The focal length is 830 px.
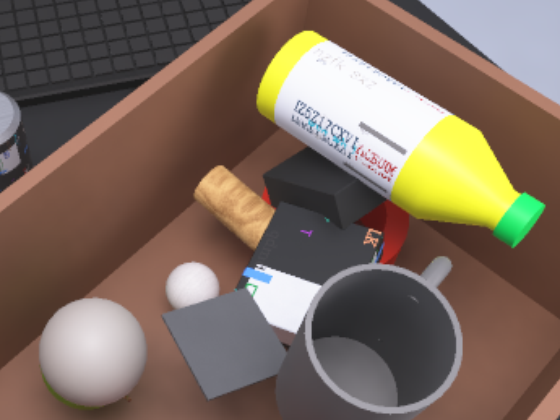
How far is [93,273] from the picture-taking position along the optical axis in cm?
60.3

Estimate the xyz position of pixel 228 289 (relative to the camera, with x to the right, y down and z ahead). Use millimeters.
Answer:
(-40, 61, 634)

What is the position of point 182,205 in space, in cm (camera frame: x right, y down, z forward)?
(-7.8, -0.4, 65.9)

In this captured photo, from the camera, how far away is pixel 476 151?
0.50 metres

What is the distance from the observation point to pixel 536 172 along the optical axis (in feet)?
1.89

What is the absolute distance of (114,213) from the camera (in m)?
0.57

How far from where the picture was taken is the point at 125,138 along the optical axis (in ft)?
1.71

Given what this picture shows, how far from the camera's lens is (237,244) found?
658 millimetres

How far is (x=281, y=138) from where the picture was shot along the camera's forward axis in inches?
28.36

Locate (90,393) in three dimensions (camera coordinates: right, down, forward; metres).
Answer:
(-0.109, 0.106, 0.466)

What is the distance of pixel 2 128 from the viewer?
1.748 ft

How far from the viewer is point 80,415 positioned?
1.854 feet
